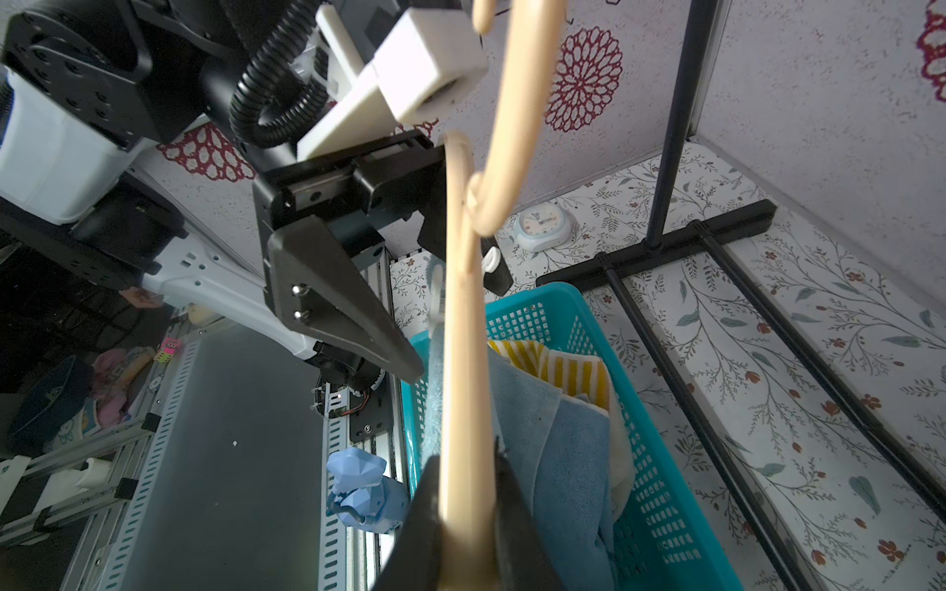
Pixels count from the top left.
open gripper how much for the small clock in mm?
114
How far away does the small clock sit from the point where this was shot in mm?
638
